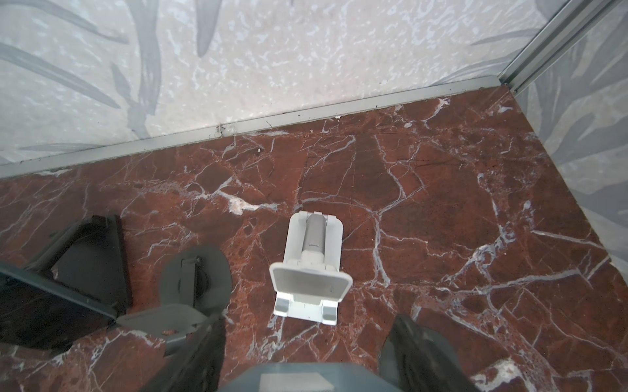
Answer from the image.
Q1. What depth does the camera see the empty white phone stand at (310,271) at? Use centimetres.
A1. 16.6 centimeters

Q2. Which one is farther, camera-wise: point (473,189) or point (185,375)?
A2. point (473,189)

Q3. distance from camera to point (492,50)? Use centimetres.
A3. 33.4 centimeters

Q4. From where the camera is, is point (287,333) the more distant one compared to point (176,375)? Yes or no?
A4. yes

Q5. For this image, is point (504,351) less than 14 centimeters away from the camera? Yes or no?
A5. no

Q6. What depth does the camera see point (448,100) at? Use centimetres.
A6. 33.8 centimeters

Q7. What's the 3D distance the empty white phone stand at (310,271) to point (473,189)? Use centimetres.
A7. 26.0 centimeters

Q8. Estimate the distance that separates point (492,50) and point (448,100). Use centimetres.
A8. 9.4 centimeters

